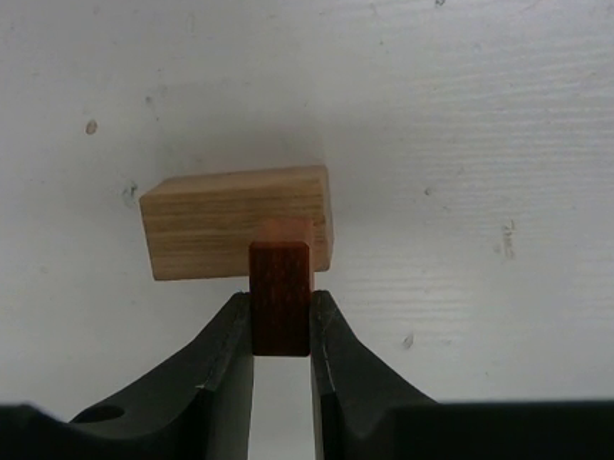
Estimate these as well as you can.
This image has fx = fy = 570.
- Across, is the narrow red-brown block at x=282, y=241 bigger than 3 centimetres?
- No.
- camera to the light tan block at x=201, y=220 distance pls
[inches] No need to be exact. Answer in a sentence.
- The light tan block at x=201, y=220 has a depth from the camera of 7 inches.
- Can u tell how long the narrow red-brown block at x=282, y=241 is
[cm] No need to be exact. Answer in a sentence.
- Measured along its longest side, the narrow red-brown block at x=282, y=241 is about 4 centimetres.
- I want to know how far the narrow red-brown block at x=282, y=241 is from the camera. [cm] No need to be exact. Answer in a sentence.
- The z-distance from the camera to the narrow red-brown block at x=282, y=241 is 14 centimetres.
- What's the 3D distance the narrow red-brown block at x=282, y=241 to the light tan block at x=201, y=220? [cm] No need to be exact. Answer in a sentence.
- Measured in 3D, the distance from the narrow red-brown block at x=282, y=241 to the light tan block at x=201, y=220 is 5 centimetres.
